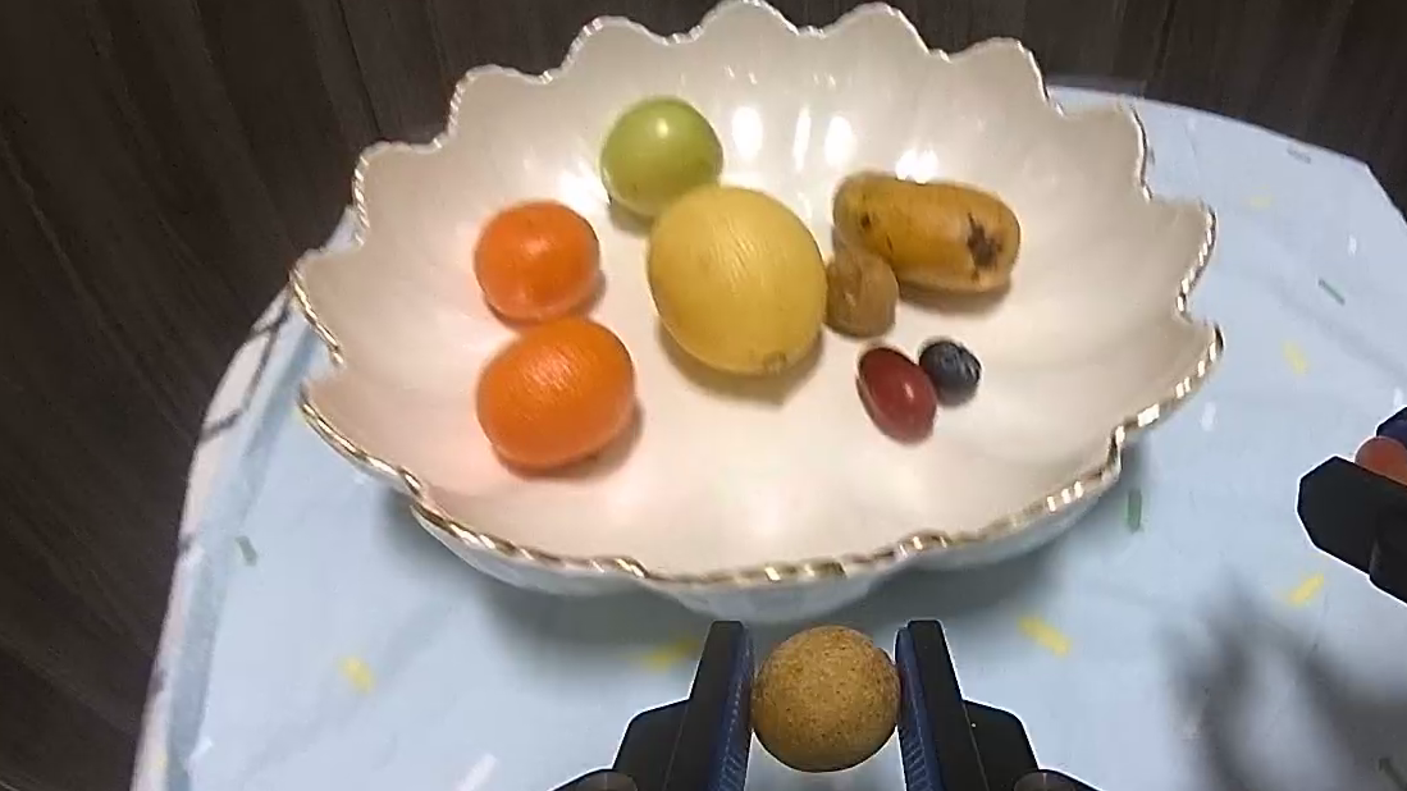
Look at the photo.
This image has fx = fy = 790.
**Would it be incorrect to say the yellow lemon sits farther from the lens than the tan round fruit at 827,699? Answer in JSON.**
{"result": "no"}

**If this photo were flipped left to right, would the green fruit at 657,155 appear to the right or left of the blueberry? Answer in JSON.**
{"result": "right"}

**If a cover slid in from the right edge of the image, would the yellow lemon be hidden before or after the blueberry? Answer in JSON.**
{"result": "after"}

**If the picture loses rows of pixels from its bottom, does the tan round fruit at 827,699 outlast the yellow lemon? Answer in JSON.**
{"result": "no"}

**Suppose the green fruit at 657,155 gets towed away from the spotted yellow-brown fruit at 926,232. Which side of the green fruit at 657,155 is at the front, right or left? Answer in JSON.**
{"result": "left"}

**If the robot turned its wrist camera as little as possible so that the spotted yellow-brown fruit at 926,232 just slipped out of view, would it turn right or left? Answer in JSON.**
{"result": "left"}

